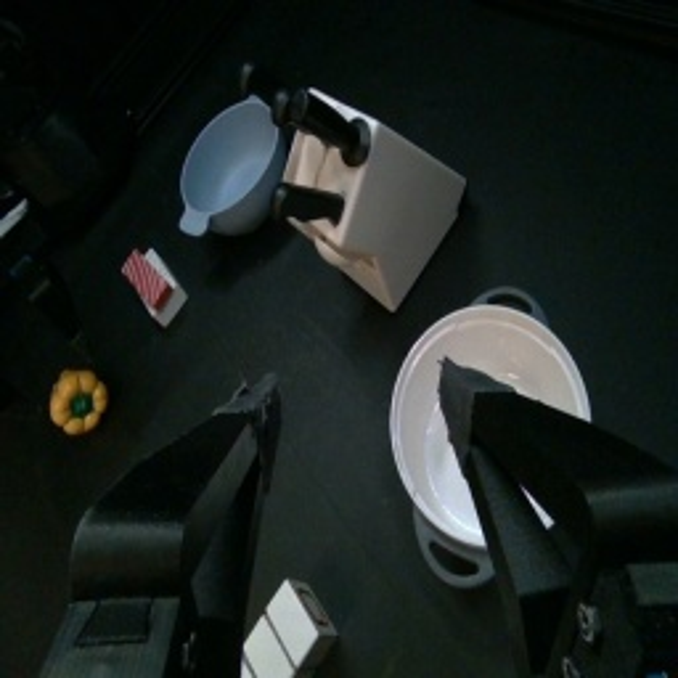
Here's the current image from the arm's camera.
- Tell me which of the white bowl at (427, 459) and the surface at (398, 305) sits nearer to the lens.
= white bowl at (427, 459)
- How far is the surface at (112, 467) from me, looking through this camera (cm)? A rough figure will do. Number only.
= 48
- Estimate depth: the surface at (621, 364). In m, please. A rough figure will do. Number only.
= 0.34
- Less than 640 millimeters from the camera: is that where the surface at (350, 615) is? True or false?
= True.
